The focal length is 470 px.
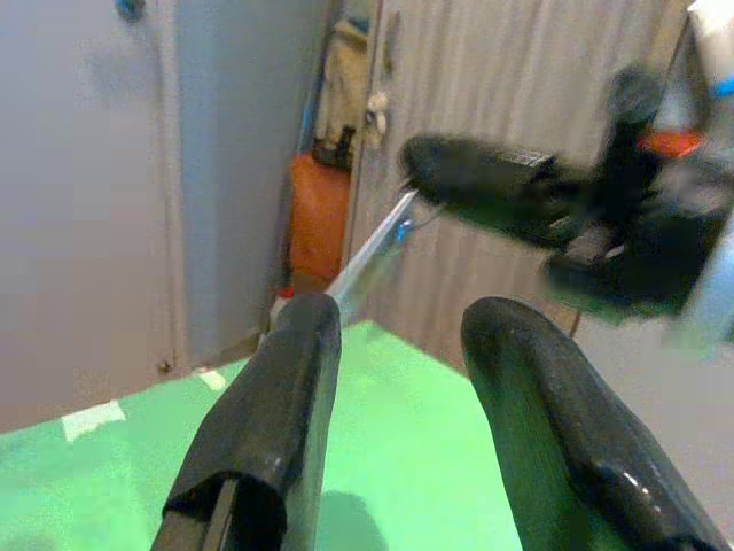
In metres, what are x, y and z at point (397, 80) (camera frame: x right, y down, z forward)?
(0.049, -0.361, 0.873)

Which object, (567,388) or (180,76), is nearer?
(567,388)

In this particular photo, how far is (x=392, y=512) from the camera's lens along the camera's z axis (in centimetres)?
35.0

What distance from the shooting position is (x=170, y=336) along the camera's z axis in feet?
3.37

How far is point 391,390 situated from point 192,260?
67.6 centimetres

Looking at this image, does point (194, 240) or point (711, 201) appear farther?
point (194, 240)

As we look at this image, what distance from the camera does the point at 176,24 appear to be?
2.740 ft

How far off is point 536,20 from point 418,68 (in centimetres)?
21.1

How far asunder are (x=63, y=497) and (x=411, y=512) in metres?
0.25

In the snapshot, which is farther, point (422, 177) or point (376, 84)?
point (376, 84)

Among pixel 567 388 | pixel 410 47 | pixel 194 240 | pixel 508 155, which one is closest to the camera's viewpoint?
pixel 567 388

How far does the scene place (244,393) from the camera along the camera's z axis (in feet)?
0.21

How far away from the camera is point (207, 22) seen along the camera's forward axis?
34.40 inches

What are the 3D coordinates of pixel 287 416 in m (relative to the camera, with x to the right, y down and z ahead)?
(-0.011, 0.019, 0.061)

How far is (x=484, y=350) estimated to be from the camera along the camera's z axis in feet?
0.30

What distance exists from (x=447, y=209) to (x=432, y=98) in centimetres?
72.1

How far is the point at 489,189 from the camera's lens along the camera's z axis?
18.4 centimetres

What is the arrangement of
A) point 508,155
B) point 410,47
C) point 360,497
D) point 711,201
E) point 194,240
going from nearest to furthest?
1. point 711,201
2. point 508,155
3. point 360,497
4. point 410,47
5. point 194,240

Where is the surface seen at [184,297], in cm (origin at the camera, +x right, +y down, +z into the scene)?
(-40.9, 5.2, 101.8)

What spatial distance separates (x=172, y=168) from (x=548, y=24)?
71.3 cm

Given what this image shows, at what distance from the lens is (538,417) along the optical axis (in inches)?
2.63

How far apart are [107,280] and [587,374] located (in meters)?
0.95

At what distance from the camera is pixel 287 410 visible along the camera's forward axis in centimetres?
6.2
